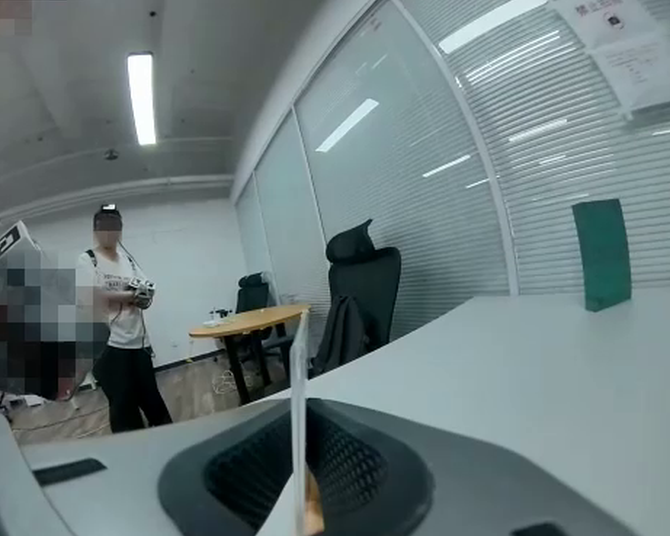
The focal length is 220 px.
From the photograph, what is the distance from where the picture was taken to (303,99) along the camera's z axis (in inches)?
61.71

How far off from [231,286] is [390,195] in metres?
3.086

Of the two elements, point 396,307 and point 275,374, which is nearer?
point 396,307

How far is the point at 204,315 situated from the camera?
3.090 meters

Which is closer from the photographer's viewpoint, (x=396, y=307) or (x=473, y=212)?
(x=473, y=212)

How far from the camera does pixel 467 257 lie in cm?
85.2

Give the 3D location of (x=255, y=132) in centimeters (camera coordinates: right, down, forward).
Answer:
(-88.9, -160.9, 229.6)

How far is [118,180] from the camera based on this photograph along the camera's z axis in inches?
99.96

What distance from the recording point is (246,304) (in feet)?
9.706

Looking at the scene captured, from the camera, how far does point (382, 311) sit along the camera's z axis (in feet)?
2.905

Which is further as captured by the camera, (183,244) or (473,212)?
(183,244)

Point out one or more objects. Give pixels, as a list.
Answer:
- wooden holder (308,512)
- card (300,394)
- person (122,318)

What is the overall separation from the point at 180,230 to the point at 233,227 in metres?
0.875

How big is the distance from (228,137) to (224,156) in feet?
2.281

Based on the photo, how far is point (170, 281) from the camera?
2.888m

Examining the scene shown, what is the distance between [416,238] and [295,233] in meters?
1.189

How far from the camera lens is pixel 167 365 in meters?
2.655

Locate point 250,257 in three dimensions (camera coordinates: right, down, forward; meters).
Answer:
(-1.264, -0.171, 3.163)
